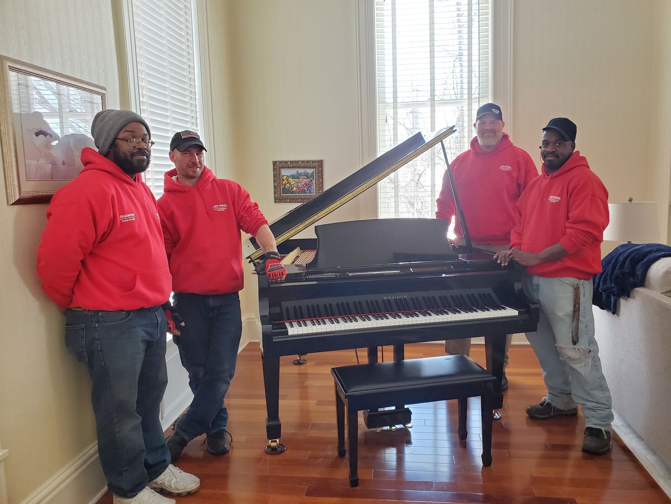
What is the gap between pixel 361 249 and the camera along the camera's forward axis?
266 centimetres

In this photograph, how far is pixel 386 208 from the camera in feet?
14.7

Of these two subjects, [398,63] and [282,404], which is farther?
[398,63]

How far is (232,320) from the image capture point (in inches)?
104

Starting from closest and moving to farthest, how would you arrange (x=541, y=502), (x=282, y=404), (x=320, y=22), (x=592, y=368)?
(x=541, y=502) → (x=592, y=368) → (x=282, y=404) → (x=320, y=22)

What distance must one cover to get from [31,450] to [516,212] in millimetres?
2952

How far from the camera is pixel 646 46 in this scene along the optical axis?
3945 millimetres

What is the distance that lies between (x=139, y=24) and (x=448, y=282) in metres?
2.37

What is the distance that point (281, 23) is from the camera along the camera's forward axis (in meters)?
4.34

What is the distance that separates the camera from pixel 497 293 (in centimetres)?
258

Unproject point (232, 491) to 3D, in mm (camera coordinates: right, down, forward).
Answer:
(-488, 1128, 2314)

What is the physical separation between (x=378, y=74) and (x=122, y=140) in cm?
288

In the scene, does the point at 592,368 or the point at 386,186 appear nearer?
the point at 592,368

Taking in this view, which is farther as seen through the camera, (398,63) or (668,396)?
(398,63)

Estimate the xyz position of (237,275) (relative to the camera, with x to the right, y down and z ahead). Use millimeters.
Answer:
(-519, 127, 2604)

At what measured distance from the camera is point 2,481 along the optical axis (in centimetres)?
176

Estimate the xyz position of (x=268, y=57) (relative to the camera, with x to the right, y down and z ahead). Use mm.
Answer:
(-596, -1737, 4383)

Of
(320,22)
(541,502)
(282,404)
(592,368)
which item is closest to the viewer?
(541,502)

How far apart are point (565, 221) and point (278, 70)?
9.62 ft

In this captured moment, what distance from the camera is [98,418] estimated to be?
2018 millimetres

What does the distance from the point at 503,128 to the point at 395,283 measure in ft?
6.30

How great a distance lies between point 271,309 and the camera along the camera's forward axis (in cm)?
238

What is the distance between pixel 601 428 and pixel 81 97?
9.89ft
